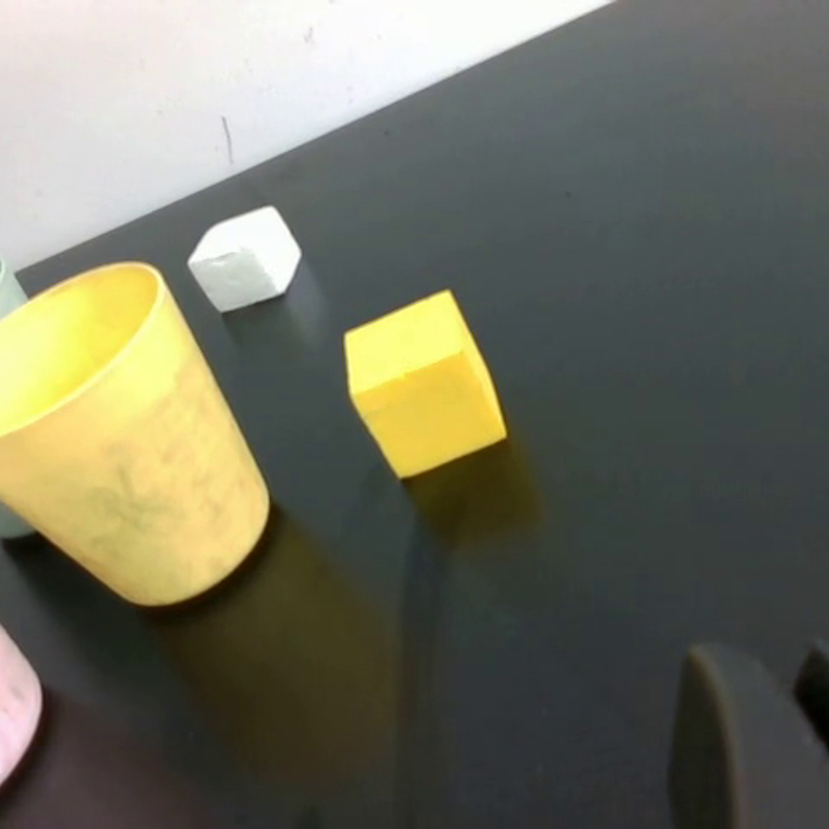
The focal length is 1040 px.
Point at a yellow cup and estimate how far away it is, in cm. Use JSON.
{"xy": [85, 410], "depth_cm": 28.1}
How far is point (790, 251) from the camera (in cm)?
31.8
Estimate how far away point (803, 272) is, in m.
0.31
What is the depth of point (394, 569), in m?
0.29
